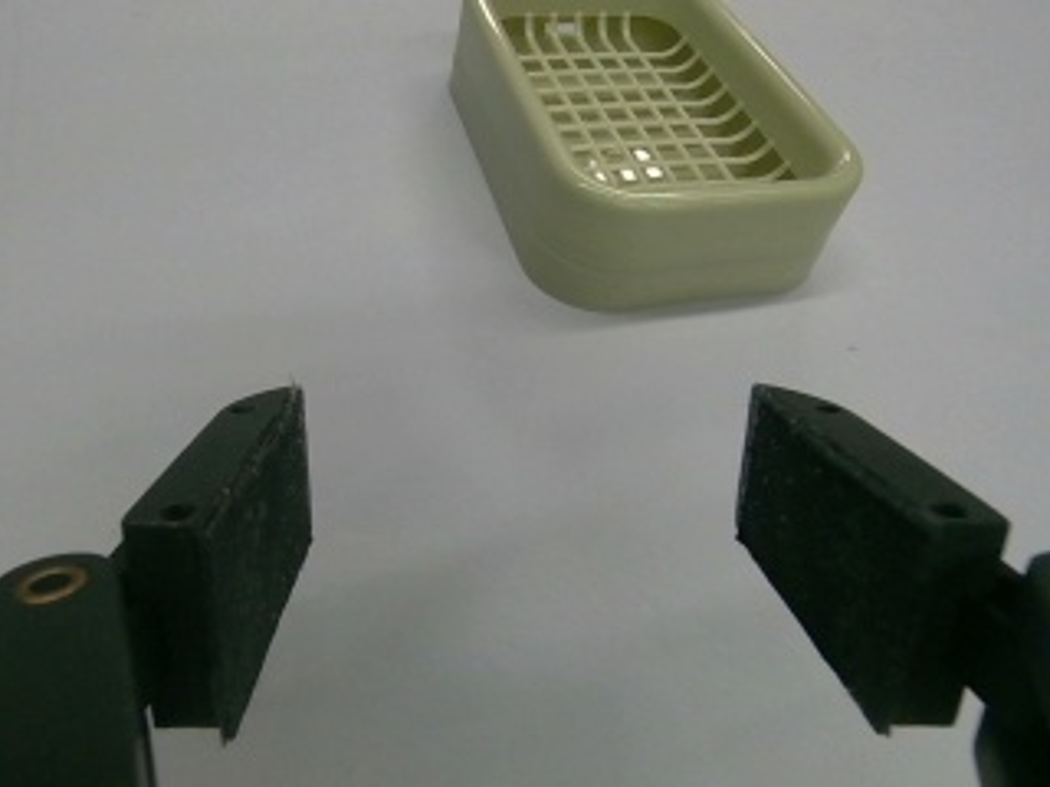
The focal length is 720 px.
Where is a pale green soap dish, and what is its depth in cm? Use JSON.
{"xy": [726, 204], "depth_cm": 16.7}
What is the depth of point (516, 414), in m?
0.16
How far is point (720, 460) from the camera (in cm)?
16.1
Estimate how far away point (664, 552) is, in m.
0.15
